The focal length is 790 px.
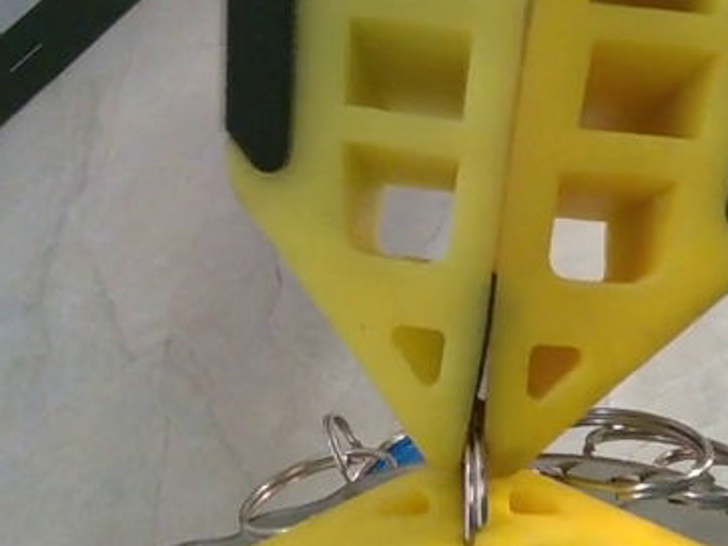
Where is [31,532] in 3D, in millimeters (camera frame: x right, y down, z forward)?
(-126, 99, 326)

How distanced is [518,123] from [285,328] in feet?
0.892

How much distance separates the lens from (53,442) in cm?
34.5

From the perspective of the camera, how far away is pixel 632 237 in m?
0.079

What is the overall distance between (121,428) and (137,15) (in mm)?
274

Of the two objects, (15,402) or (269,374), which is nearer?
(269,374)

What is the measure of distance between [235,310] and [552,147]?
28.9 cm

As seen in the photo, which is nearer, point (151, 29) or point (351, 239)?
point (351, 239)

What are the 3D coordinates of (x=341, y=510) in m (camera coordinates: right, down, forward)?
(-0.002, 0.024, 0.082)

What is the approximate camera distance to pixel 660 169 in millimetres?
67

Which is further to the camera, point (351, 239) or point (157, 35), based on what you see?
point (157, 35)

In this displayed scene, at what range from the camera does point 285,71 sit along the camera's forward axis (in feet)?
0.226

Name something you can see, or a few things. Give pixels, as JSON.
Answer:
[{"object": "blue key", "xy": [406, 448]}]

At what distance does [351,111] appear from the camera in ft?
0.227

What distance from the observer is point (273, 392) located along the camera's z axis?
1.050 ft

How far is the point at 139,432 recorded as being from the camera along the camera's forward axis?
332mm

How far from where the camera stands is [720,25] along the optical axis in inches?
2.45

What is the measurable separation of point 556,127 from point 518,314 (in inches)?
0.72
